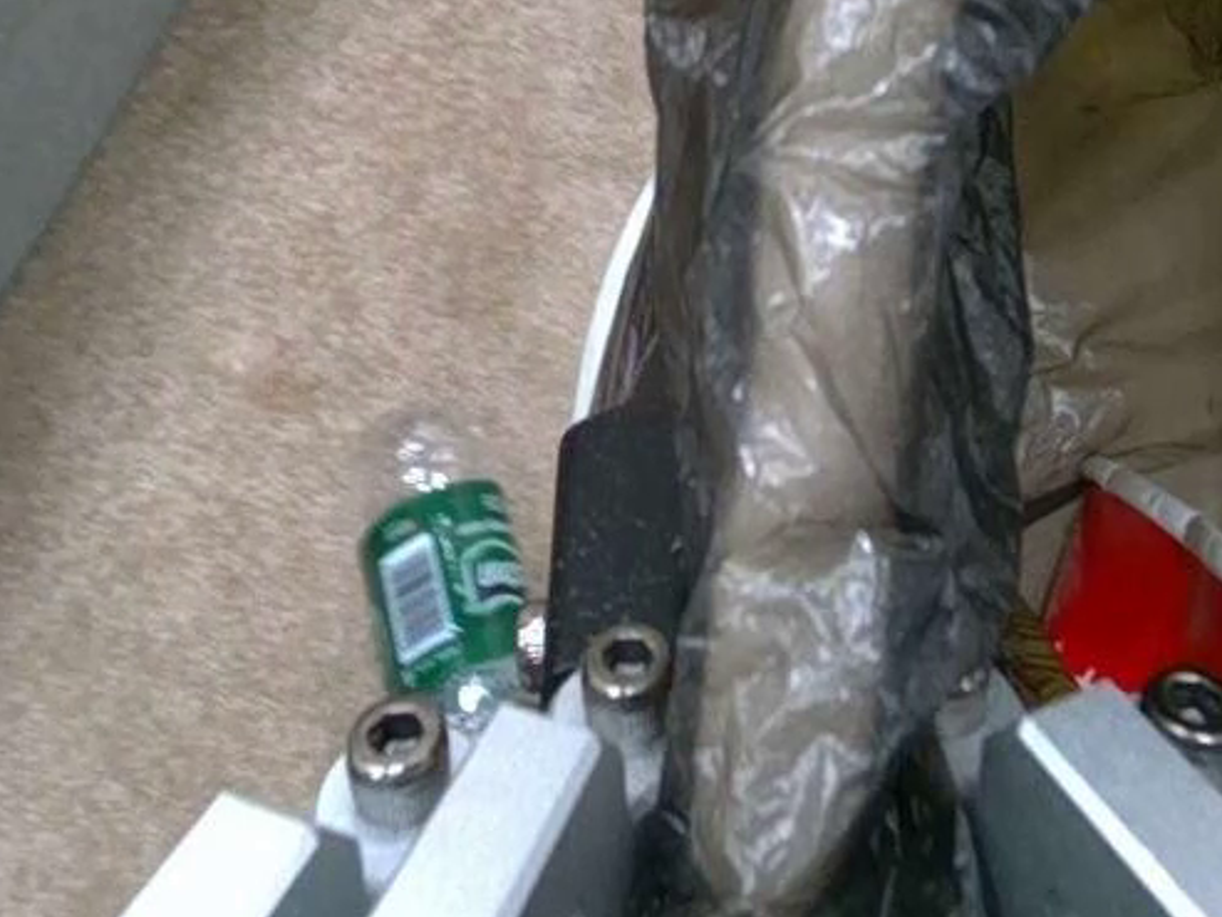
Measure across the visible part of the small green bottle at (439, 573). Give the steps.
Real span ≈ 5.4 cm
Edge pixels: (368, 588), (519, 557)
Span in pixels = √((519 - 368)² + (588 - 557)²) = 154 px
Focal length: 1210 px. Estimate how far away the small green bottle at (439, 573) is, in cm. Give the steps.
Distance from the camera = focal length · real span / span in pixels = 1210 · 5.4 / 154 = 42.4 cm
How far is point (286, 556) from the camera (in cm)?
47.9
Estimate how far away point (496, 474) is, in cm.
51.2
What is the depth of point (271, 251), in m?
0.539
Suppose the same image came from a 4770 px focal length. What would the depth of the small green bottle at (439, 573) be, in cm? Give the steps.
Distance from the camera = focal length · real span / span in pixels = 4770 · 5.4 / 154 = 167.3 cm
